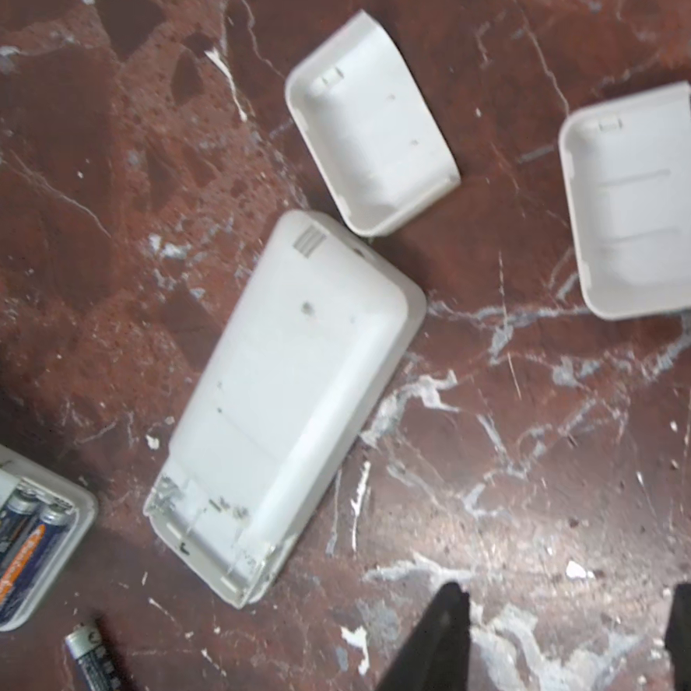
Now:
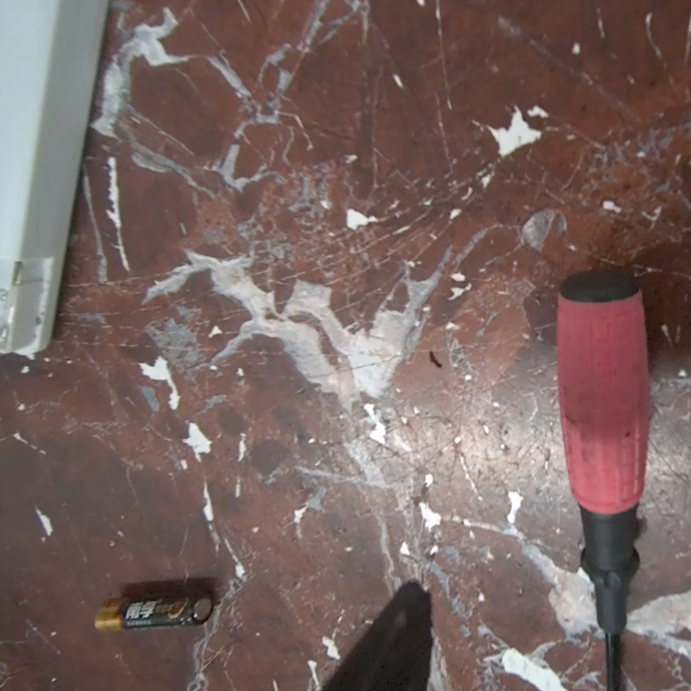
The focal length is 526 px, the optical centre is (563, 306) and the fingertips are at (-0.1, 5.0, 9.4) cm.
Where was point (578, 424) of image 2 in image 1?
out of view
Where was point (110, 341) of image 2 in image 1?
[319, 601]
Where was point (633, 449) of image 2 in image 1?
out of view
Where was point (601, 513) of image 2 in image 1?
out of view
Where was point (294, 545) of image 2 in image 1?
out of view
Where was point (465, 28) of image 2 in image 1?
out of view
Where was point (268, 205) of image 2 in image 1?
[498, 537]
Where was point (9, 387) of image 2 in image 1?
[211, 611]
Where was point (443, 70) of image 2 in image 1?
[681, 481]
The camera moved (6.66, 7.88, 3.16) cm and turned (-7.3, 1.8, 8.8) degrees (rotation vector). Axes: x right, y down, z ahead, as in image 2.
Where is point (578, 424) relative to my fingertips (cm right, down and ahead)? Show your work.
Same point in image 1: out of view, so can't triangulate
Depth ≈ 12.4 cm
Right of the camera ≈ 0.4 cm
Down from the camera ≈ 2.6 cm
From the fingertips = (right, down, depth) - fingertips = (0.4, 2.6, 12.4) - (-0.1, 5.0, 9.4) = (0.5, -2.4, 3.0) cm
Between the fingers? no
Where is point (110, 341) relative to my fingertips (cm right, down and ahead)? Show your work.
Same point in image 1: (319, 601)
Lens distortion: small
Corrected for the turn = (319, 601) rotated by (7.3, -1.8, -8.8) degrees = (356, 554)
Shift in x = 356 - 110 = 246 px
Pixels from centre = 356 - 563 = -207 px
Depth = (focal length × move right - pixels from centre × move ahead) / shift = (526 × 6.66 - (-207) × 3.16) / 246 = (3503.16 - (-654.12)) / 246 = 4157.28 / 246 = 16.9 cm
Right of the camera = (x - centre x) × depth / focal length = (110 - 563) × 16.9 / 526 = -14.6 cm
Down from the camera = (y - centre y) × depth / focal length = (341 - 306) × 16.9 / 526 = 1.1 cm
From the fingertips = (right, down, depth) - fingertips = (-14.6, 1.1, 16.9) - (-0.1, 5.0, 9.4) = (-14.5, -3.9, 7.5) cm
Between the fingers? no
